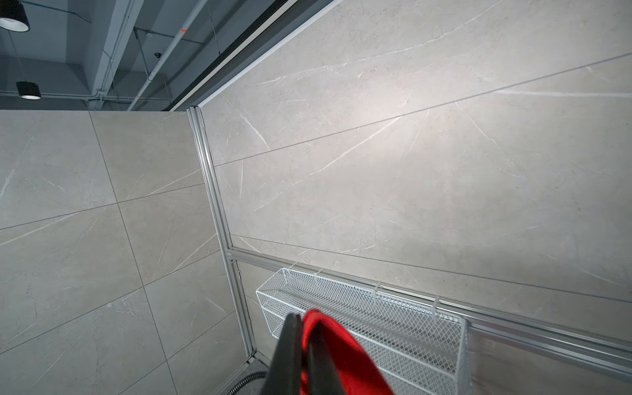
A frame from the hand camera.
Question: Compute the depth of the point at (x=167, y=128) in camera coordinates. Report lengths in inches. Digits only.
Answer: 29.6

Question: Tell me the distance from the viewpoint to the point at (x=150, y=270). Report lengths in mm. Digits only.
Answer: 709

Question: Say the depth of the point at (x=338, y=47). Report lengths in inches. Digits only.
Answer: 16.2

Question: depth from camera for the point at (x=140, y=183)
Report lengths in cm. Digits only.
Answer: 69.5

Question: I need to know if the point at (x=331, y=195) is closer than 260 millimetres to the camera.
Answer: No.

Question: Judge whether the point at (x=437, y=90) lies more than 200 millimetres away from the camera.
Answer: Yes.

